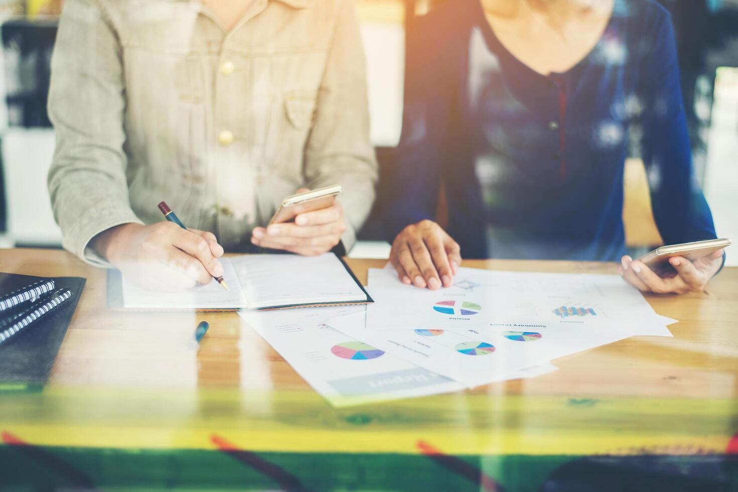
How much greater is the camera distance to the surface at x=301, y=71 than to the pencil @ x=179, y=223?
A: 12.5 inches B: 6.8 inches
Answer:
A: 12.5 inches
The surface at x=700, y=20 — depth?
A: 27.3 inches B: 58.6 inches
Answer:
B: 58.6 inches
Is the gold smartphone @ x=682, y=251 more than 54 inches from where the picture was taken?
A: No B: Yes
Answer:
A: No
In this picture, how far from the camera is the open notebook @ x=251, y=286?
A: 67.2 inches B: 41.0 inches
Answer:
B: 41.0 inches
What's the as-the-crow-flies distance from the open notebook @ x=251, y=286 to the pencil @ x=179, y=223?
A: 10.1 inches B: 5.7 inches C: 3.2 inches D: 1.8 inches
Answer:
B: 5.7 inches
